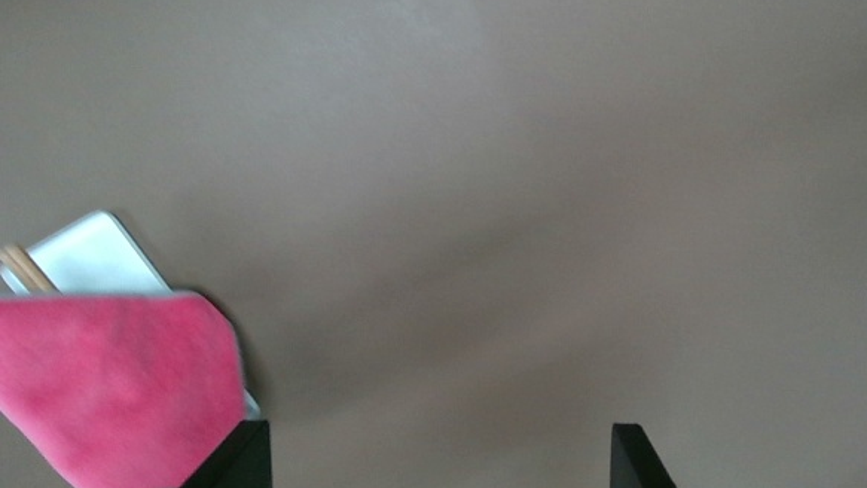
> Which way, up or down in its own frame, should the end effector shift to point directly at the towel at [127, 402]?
Down.
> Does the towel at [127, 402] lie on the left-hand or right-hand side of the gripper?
Left.
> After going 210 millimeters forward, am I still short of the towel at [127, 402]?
Yes.
